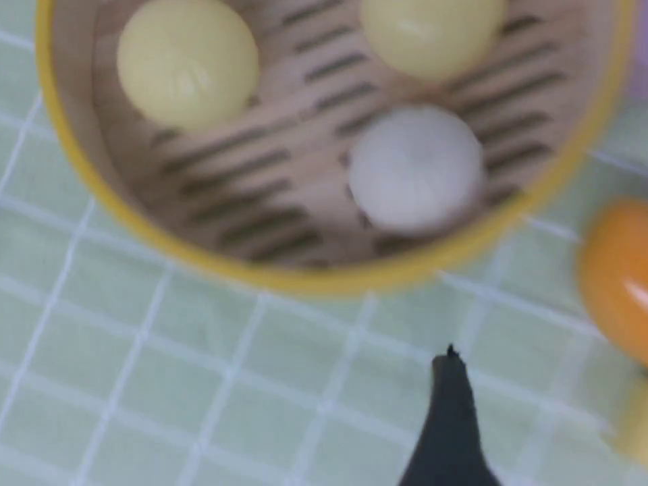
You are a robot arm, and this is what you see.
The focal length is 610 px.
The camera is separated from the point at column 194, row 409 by 0.33 m.
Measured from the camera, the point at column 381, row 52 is 0.29 m away.
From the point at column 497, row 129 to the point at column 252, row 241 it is 0.13 m.
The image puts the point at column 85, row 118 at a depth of 0.30 m.
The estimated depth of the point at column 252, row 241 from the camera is 0.30 m.
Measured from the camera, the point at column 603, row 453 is 0.30 m away.
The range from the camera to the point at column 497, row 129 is 0.28 m.
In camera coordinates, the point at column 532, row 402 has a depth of 0.30 m.
